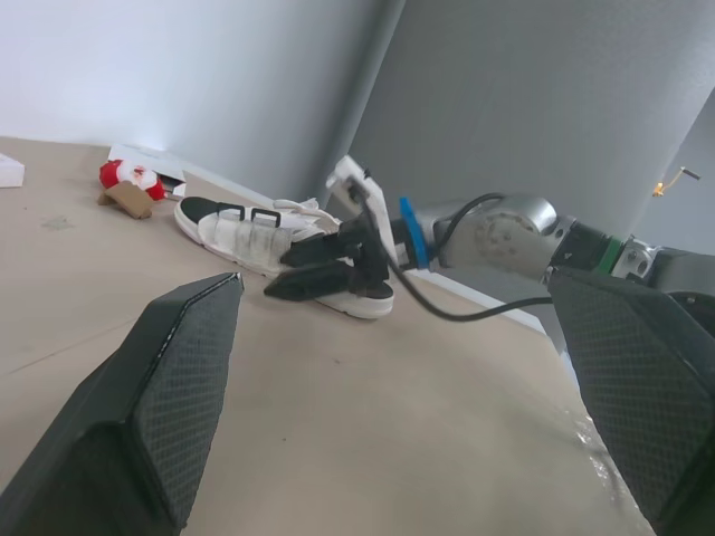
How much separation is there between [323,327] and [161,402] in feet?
1.184

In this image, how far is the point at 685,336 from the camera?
0.064 m

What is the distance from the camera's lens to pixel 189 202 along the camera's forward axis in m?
0.492

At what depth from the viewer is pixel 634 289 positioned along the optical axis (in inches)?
3.03

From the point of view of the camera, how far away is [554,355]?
24.56 inches

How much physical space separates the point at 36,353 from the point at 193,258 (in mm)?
224

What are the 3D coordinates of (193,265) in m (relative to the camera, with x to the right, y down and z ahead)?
(-0.165, -0.004, 0.440)

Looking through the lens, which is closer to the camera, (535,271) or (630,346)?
(630,346)

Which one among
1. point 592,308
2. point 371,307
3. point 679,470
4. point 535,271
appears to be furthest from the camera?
point 371,307

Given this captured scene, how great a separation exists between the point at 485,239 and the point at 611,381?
0.303m

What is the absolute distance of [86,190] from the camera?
1.694ft

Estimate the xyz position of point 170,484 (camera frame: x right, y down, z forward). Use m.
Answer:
(-0.028, 0.032, 0.065)

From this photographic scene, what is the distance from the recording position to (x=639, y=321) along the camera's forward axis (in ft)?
0.227

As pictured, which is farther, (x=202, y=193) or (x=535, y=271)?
(x=202, y=193)

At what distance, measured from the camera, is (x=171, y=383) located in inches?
2.58

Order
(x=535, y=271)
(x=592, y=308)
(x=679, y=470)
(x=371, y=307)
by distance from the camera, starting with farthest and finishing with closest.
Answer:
1. (x=371, y=307)
2. (x=535, y=271)
3. (x=592, y=308)
4. (x=679, y=470)

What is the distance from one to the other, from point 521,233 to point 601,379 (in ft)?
0.957

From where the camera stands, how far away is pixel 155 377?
2.40 inches

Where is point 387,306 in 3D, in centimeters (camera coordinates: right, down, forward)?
(2.9, 3.8, 45.5)

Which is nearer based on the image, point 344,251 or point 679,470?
point 679,470

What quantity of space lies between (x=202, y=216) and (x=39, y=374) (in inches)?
10.66

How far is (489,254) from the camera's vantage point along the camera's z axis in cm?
37.2

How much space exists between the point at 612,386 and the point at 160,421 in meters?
0.074
